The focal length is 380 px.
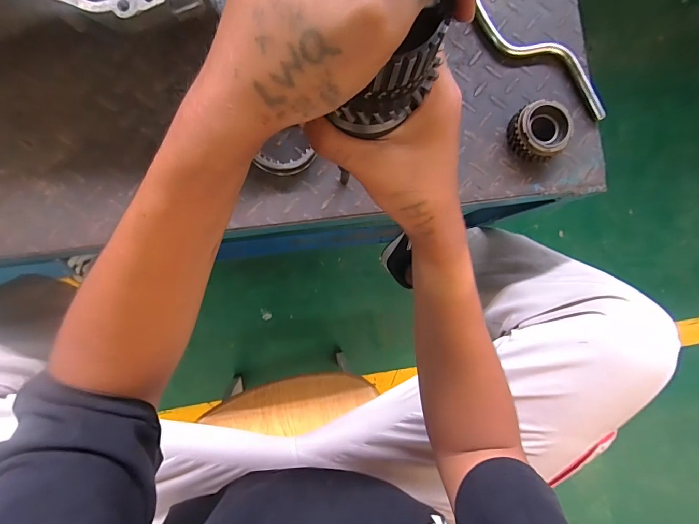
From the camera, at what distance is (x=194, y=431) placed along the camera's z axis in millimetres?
522

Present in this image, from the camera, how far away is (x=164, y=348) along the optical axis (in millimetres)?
273

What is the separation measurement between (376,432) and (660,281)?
1281mm

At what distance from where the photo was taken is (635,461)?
137.4 centimetres

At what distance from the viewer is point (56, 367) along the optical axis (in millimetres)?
258

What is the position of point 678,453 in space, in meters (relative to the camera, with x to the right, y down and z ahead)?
(1.105, 0.644, 1.270)

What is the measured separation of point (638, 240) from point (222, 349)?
1.422 metres

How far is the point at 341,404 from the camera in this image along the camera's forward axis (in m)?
0.668

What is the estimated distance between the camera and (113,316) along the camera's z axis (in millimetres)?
233

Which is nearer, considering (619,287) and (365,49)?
(365,49)

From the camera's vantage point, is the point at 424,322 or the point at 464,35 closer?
the point at 424,322

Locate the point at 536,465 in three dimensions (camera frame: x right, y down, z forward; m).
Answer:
(0.219, 0.240, 0.444)

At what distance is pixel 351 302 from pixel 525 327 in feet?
2.290

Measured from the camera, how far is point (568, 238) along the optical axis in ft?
4.225

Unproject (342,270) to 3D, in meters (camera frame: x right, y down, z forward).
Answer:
(-0.023, 0.025, 1.150)

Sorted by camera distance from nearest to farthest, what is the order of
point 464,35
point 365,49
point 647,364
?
point 365,49 → point 647,364 → point 464,35

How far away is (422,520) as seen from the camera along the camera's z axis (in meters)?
0.328

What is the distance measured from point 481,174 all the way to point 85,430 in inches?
17.20

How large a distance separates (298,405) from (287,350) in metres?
0.453

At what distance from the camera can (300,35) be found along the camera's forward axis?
14.3cm

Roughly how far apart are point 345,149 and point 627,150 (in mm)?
1513

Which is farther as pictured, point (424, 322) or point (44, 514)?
point (424, 322)

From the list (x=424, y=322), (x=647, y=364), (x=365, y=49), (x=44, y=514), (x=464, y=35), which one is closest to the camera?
(x=365, y=49)
